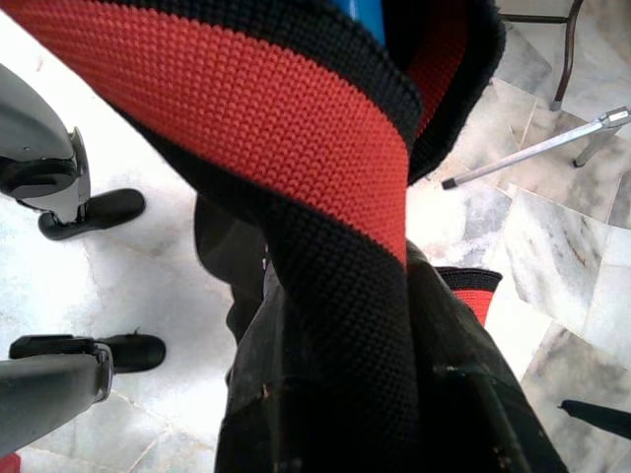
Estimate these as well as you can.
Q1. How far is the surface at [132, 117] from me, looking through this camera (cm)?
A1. 6.0 centimetres.

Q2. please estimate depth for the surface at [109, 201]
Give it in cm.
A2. 75.1 centimetres.

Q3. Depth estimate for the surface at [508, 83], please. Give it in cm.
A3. 113.2 centimetres.

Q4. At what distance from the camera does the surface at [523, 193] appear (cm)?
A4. 106.5 centimetres.

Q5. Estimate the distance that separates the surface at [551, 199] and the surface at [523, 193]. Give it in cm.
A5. 9.2 centimetres.

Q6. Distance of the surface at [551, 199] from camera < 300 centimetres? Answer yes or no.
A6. Yes.

